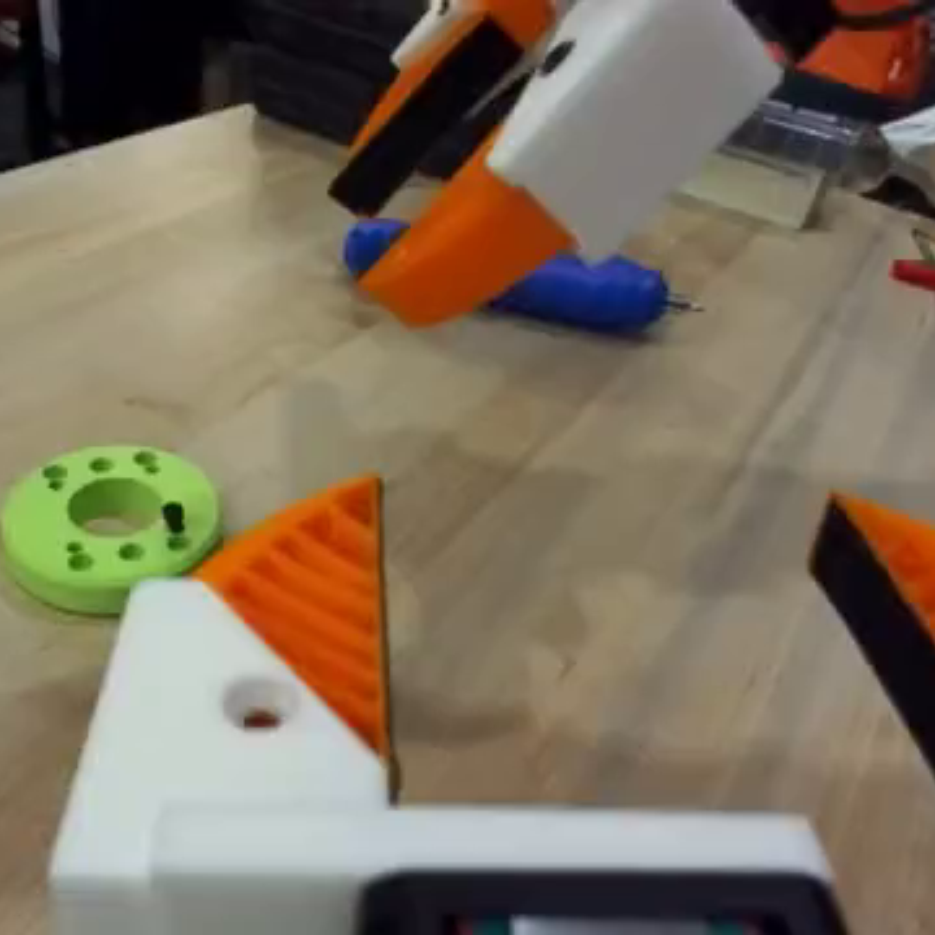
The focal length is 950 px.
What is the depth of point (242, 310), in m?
0.579
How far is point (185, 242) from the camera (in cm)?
64.3
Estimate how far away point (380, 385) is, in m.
0.532
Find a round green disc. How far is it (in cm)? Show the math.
Position in the image: (92, 510)
Opposite edges: (15, 578), (196, 471)
Span in pixels = sqrt((196 - 15)^2 + (578 - 471)^2) = 210 px
Physical span: about 8.8 cm
Distance from the camera = focal length * physical span / span in pixels = 950 * 8.8 / 210 = 39.8 cm
